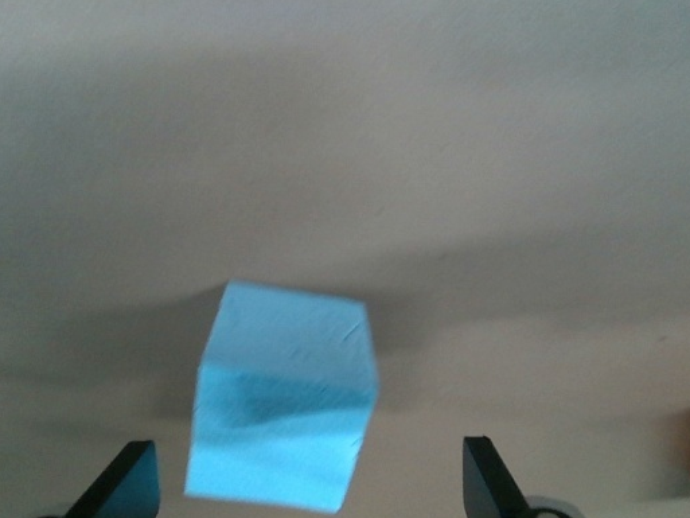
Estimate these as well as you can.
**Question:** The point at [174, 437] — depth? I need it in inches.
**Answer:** approximately 9.9 inches

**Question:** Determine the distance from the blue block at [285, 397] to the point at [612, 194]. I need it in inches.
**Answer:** approximately 6.0 inches

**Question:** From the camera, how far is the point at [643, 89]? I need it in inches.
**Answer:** approximately 7.5 inches

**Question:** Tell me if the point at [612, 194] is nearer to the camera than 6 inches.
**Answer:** no

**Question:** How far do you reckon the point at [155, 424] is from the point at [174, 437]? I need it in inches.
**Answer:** approximately 0.5 inches

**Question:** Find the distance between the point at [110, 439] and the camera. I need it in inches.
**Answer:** approximately 9.8 inches

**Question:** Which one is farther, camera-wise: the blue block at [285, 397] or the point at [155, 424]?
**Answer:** the point at [155, 424]

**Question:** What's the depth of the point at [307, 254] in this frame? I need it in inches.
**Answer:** approximately 8.4 inches

